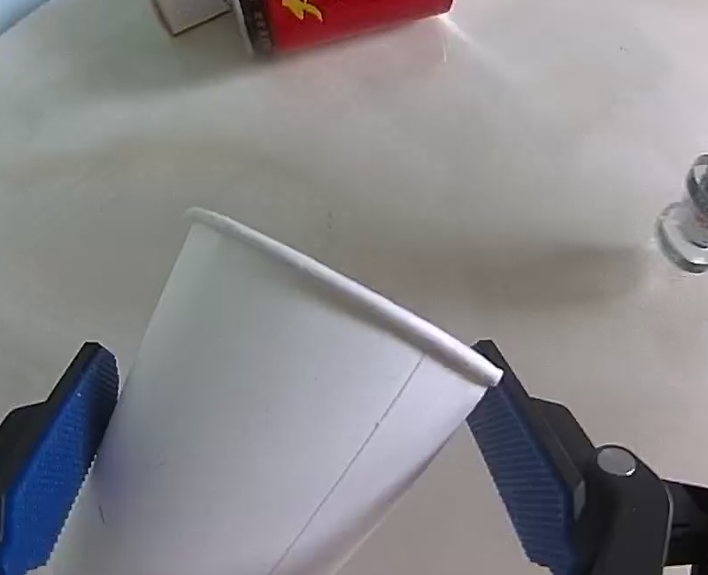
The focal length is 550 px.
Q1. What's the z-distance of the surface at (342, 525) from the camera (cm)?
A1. It's roughly 8.9 cm from the lens.

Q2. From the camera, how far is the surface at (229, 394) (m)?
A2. Somewhere near 0.080 m.

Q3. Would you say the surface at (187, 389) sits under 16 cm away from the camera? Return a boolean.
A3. True

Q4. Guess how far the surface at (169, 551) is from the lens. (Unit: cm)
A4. 8.6 cm.

